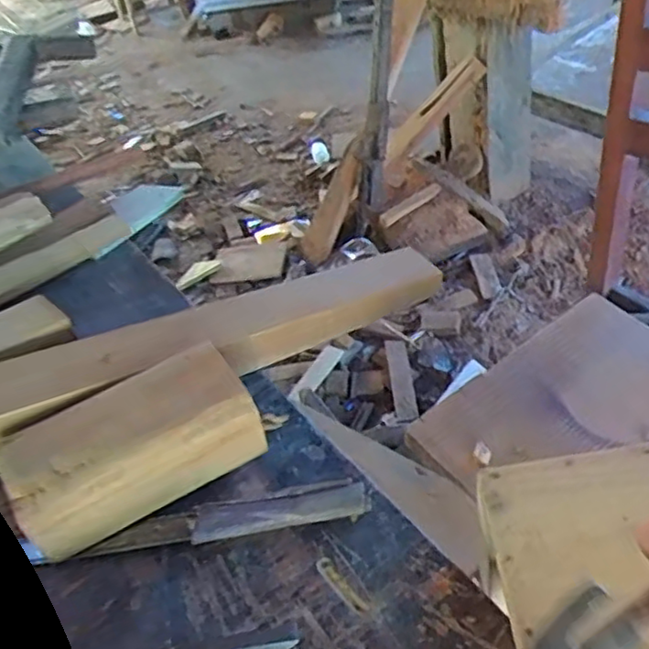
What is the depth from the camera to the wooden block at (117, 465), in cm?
40.1
